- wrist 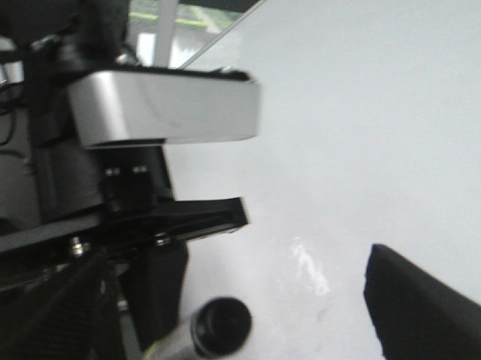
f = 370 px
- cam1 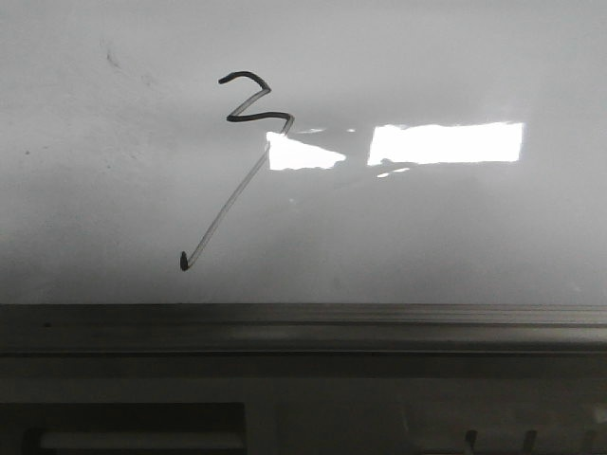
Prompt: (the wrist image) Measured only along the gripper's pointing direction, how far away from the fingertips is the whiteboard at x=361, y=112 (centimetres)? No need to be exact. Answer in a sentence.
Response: Moving straight along its axis, the tool tip reaches the level of the whiteboard at x=361, y=112 after 33 cm.

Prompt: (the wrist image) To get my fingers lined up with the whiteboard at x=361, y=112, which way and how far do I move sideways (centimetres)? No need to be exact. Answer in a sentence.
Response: The TCP must translate sideways to align with the whiteboard at x=361, y=112, by 14 cm to the right.

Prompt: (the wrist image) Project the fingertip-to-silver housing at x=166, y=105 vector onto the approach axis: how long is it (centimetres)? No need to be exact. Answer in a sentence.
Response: Moving straight along its axis, the tool tip reaches the level of the silver housing at x=166, y=105 after 3 cm.

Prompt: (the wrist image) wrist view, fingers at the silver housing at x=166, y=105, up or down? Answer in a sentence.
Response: In the camera picture, the vertical way to aim at the silver housing at x=166, y=105 is up.

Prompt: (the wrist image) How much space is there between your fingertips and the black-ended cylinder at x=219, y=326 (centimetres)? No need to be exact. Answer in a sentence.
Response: Measured at the fingertips, my distance to the black-ended cylinder at x=219, y=326 is 2 cm.

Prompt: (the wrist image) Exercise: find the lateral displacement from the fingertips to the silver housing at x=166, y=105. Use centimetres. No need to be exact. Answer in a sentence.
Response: The TCP must translate sideways to align with the silver housing at x=166, y=105, by 3 cm to the left.

